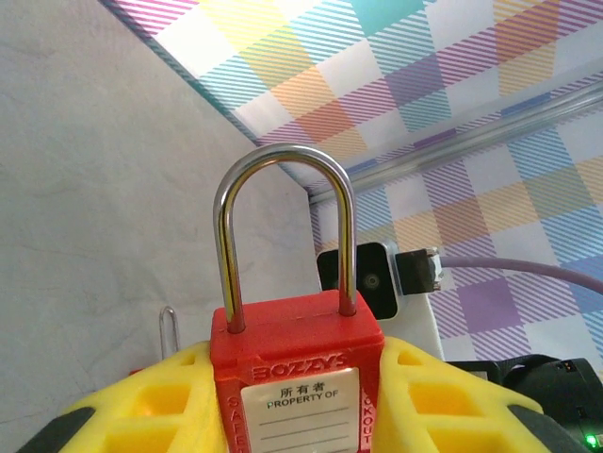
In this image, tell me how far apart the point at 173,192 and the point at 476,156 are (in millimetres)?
637

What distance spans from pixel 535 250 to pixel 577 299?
0.335ft

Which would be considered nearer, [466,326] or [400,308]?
[400,308]

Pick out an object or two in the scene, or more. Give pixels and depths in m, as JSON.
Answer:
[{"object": "red padlock", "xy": [297, 377], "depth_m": 0.080}, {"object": "shackle", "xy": [283, 226], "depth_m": 0.698}]

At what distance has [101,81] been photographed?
1.315 ft

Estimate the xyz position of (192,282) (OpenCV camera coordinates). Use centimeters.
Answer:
(-12.1, 6.4, 43.4)

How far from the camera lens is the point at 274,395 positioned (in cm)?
8.0

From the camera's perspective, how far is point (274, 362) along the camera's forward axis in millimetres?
78

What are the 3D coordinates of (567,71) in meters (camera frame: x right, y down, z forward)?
(0.486, -0.280, 0.655)

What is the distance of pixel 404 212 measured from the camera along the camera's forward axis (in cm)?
82.1

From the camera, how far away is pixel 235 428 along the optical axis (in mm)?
81

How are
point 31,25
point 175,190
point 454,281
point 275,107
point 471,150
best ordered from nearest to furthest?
point 31,25 → point 175,190 → point 275,107 → point 454,281 → point 471,150

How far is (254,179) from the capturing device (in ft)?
2.14

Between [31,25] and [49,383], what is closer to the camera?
[49,383]

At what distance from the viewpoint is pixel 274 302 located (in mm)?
97

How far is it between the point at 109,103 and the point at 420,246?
2.045 ft

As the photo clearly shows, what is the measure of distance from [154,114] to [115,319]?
0.858 ft

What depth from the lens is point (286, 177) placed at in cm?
78.1
